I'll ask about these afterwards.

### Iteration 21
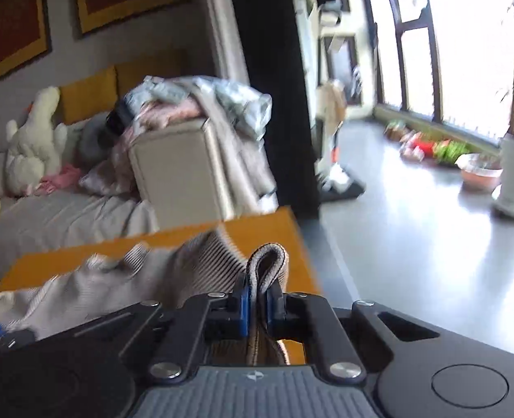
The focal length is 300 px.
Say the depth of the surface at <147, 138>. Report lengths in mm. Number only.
821
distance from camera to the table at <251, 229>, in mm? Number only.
492

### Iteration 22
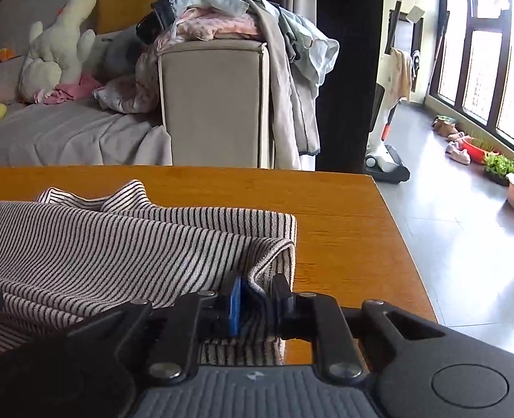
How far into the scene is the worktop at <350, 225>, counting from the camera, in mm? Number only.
255
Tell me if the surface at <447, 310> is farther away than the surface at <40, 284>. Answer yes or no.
Yes.
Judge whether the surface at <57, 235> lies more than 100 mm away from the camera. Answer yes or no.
Yes.
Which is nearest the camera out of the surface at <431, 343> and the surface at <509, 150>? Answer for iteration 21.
surface at <431, 343>

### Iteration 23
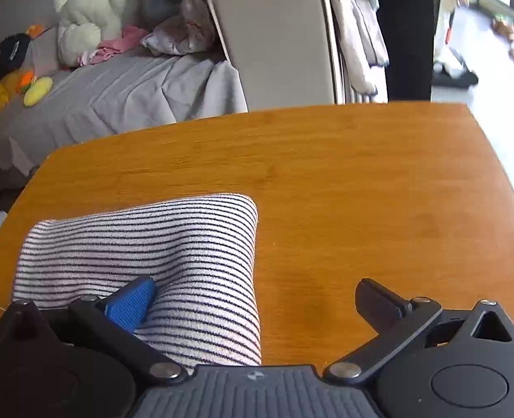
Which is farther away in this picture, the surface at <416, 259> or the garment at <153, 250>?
surface at <416, 259>
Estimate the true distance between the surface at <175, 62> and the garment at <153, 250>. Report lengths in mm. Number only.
734

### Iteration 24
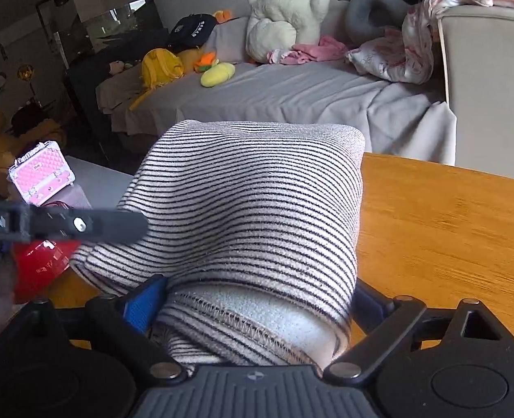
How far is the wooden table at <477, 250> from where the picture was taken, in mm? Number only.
161
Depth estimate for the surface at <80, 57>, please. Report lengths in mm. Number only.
2215
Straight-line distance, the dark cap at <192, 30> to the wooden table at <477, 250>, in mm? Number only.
2017
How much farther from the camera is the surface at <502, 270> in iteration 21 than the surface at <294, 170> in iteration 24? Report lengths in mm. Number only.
793
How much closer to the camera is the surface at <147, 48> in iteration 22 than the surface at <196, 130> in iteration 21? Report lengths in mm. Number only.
133
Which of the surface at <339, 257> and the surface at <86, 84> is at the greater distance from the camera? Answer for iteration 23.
surface at <86, 84>
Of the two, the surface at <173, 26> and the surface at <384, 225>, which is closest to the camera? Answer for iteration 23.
surface at <384, 225>
